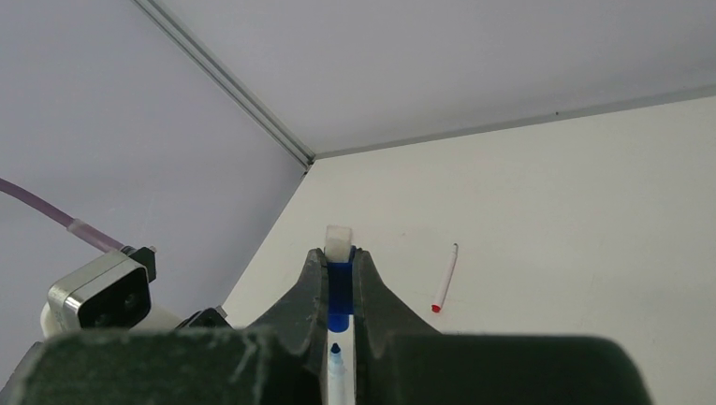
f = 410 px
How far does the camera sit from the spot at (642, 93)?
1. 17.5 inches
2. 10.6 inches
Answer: 1
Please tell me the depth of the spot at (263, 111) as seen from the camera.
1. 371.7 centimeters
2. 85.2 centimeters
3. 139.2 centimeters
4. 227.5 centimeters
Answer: 2
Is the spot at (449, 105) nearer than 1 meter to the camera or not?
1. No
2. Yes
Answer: 2
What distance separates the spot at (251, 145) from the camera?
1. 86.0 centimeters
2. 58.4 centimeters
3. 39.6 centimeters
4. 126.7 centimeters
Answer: 1
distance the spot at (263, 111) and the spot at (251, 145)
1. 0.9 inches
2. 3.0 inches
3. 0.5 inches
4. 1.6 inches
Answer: 2
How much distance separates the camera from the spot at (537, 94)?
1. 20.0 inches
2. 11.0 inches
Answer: 1
